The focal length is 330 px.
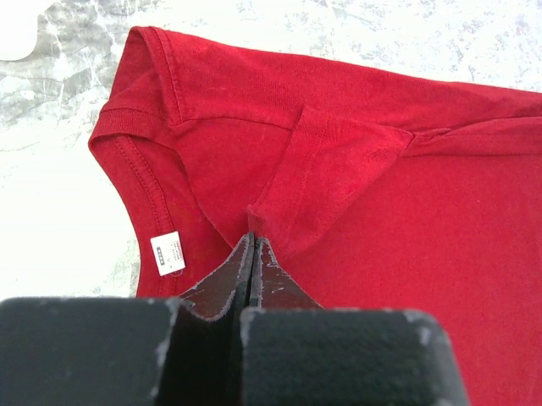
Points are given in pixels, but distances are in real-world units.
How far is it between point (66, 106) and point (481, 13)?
0.45 meters

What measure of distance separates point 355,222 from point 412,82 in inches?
5.90

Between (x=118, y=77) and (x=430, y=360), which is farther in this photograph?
(x=118, y=77)

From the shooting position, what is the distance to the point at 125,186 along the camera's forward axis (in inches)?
8.73

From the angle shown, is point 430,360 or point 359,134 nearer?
point 430,360

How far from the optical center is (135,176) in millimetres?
223

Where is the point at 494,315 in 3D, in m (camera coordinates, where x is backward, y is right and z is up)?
(-0.337, 0.231, -0.114)

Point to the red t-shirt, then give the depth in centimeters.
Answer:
(382,212), 29.8 centimeters

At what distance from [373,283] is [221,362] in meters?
0.26

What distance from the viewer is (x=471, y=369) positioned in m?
0.32

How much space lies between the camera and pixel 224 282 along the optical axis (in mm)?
92

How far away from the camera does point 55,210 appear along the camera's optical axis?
21.0cm

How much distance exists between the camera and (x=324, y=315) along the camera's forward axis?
3.3 cm

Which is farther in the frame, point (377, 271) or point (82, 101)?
point (377, 271)

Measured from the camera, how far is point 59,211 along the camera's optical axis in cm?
21.1

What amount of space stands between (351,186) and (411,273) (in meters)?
0.11

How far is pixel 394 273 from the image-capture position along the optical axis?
0.30m

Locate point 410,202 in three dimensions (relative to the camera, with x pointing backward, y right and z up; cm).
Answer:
(-31.1, 13.2, 0.2)
